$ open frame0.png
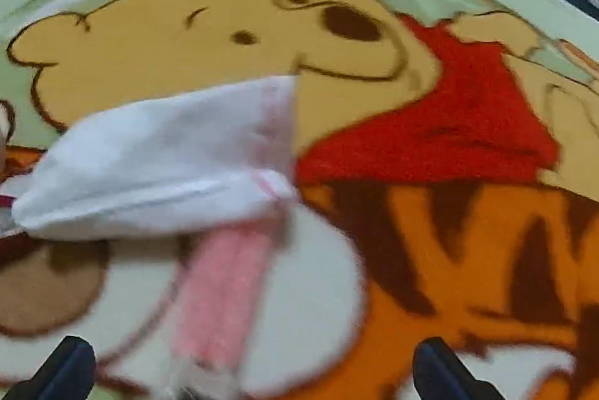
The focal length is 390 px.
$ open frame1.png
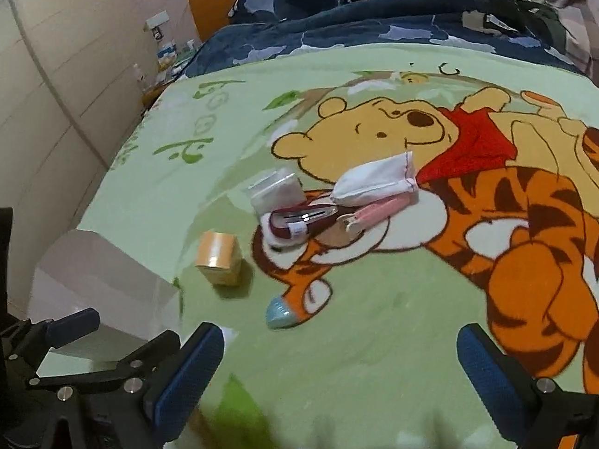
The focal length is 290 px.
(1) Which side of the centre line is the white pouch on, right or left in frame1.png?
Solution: Right.
